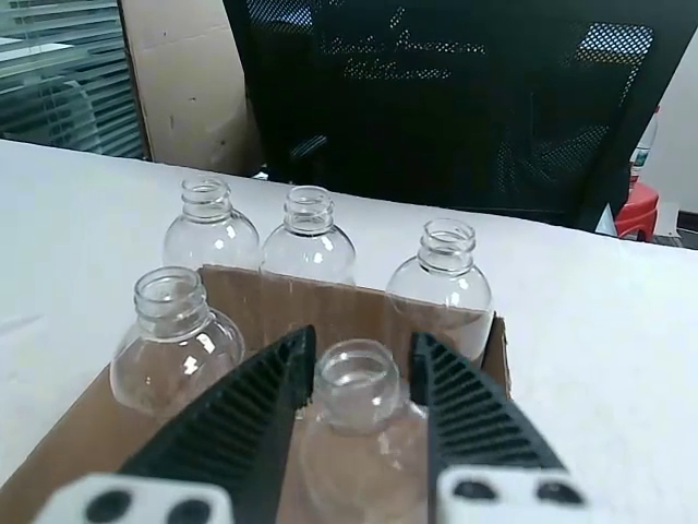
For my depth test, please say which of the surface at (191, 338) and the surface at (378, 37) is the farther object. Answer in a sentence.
Ranking the surface at (191, 338) and the surface at (378, 37) by depth, the farther comes out as the surface at (378, 37).
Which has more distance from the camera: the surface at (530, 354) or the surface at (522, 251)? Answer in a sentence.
Ranking the surface at (522, 251) and the surface at (530, 354) by depth, the farther comes out as the surface at (522, 251).
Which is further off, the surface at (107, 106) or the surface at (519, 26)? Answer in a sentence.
In terms of distance to the camera, between the surface at (107, 106) and the surface at (519, 26) the larger belongs to the surface at (107, 106).
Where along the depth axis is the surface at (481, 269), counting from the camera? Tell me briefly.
The surface at (481, 269) is at a depth of 15.1 inches.
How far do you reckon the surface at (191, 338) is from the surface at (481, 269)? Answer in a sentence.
The straight-line distance between the surface at (191, 338) and the surface at (481, 269) is 10.8 inches.
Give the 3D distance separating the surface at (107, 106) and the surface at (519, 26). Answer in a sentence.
Going straight from the surface at (107, 106) to the surface at (519, 26) covers 35.7 inches.
